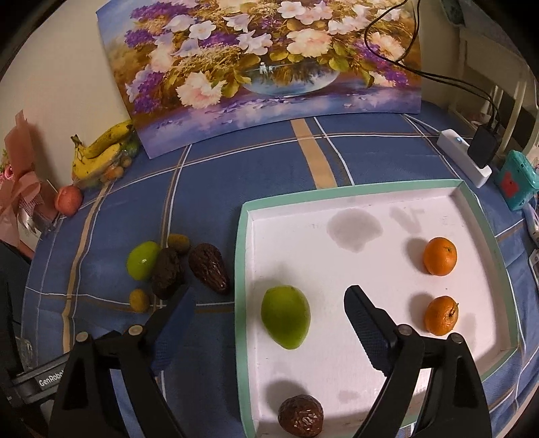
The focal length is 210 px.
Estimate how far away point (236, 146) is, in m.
0.31
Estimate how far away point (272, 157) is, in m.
0.28
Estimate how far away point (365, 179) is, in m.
0.23
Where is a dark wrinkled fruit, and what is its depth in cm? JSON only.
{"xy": [206, 263], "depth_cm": 18.8}
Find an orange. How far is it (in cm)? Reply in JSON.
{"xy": [440, 251], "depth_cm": 14.1}
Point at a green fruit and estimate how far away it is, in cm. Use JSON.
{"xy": [285, 312], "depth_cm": 14.3}
